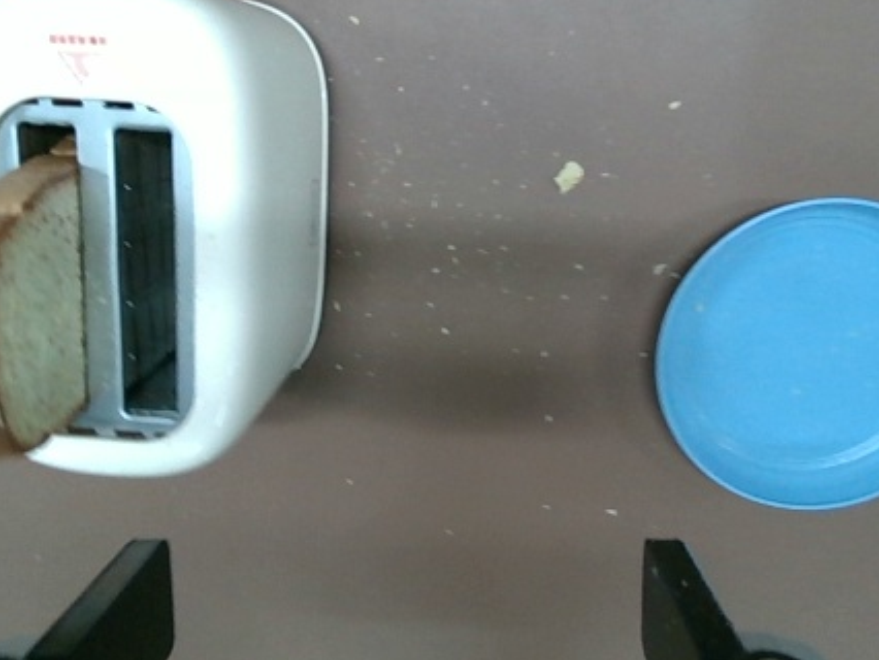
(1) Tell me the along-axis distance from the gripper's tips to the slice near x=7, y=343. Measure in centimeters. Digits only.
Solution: 12.5
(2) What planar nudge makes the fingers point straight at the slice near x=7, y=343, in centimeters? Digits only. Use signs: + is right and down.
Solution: [-15.4, -1.9]
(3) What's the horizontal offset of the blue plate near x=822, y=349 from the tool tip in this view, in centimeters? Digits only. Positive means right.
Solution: 23.6
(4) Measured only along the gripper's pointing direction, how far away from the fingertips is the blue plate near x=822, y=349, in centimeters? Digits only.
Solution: 33.3
